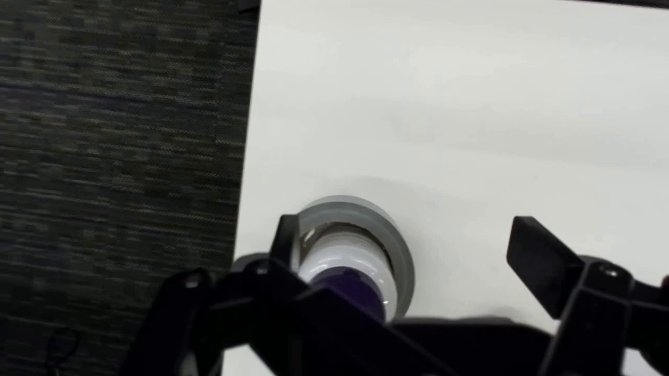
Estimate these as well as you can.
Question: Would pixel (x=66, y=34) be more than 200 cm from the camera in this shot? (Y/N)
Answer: N

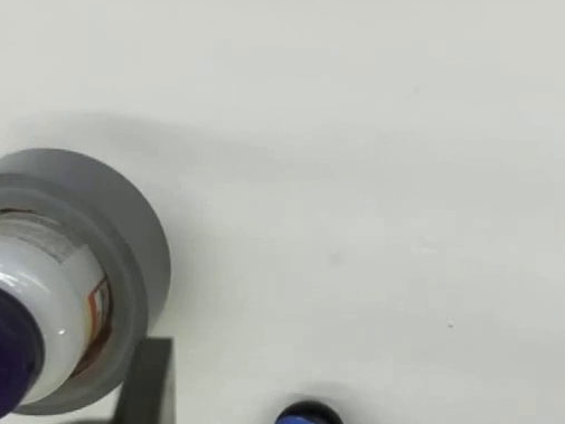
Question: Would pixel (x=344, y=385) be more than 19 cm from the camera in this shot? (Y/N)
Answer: Y

